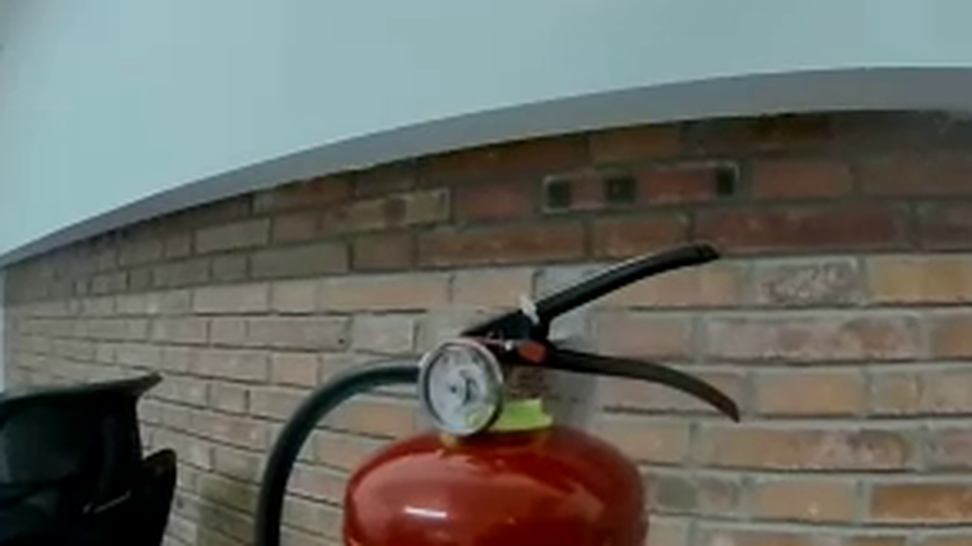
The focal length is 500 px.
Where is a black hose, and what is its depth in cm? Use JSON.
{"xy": [371, 377], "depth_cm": 22.8}
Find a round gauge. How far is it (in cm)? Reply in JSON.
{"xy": [461, 377], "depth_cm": 19.1}
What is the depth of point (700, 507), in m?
0.530
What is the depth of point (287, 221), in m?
0.778
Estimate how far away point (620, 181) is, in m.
0.581
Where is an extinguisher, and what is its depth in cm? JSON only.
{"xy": [504, 484], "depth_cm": 17.1}
